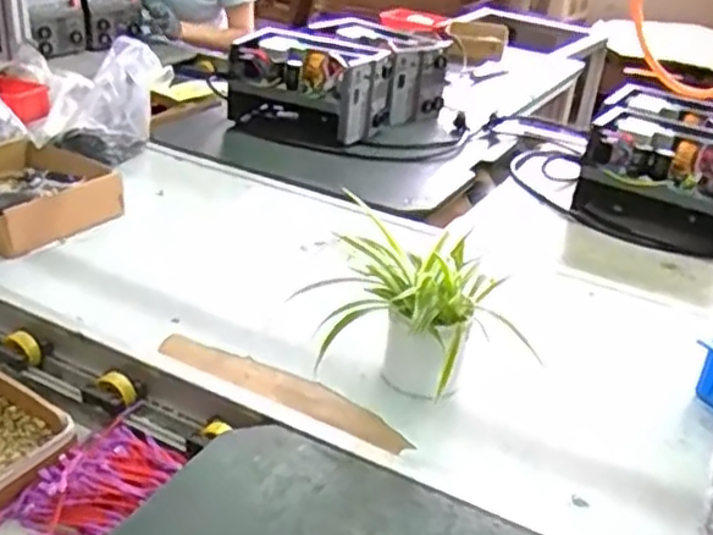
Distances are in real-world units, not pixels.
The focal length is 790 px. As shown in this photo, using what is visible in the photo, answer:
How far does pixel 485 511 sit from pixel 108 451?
0.400 meters

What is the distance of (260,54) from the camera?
154.5 centimetres

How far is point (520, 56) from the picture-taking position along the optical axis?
2.366m

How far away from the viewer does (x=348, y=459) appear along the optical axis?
792 millimetres

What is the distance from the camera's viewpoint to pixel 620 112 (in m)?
1.381

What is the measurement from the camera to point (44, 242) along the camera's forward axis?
43.70 inches

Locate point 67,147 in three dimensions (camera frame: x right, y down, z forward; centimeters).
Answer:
(-50.7, -21.1, 139.2)

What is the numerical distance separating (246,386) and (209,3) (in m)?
1.645

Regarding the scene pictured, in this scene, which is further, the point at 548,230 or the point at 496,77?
the point at 496,77

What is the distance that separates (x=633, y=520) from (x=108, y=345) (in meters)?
0.609

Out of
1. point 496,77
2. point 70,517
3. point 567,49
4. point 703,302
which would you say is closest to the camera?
point 70,517

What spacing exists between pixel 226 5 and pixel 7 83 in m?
0.998

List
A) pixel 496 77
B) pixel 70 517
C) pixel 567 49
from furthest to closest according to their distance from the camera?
pixel 567 49 > pixel 496 77 > pixel 70 517

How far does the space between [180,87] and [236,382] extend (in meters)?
1.232

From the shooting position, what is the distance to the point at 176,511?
70.5 cm

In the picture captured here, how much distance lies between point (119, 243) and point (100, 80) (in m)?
0.311

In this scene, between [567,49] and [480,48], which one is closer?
[480,48]

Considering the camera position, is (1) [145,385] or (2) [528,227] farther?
(2) [528,227]

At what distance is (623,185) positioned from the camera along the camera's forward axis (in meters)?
1.320

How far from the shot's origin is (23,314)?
3.335 ft

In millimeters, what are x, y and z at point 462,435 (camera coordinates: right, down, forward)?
(108, 172, 811)

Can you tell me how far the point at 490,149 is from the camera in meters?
1.654

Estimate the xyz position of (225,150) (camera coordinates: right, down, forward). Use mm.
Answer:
(-251, -222, 1516)
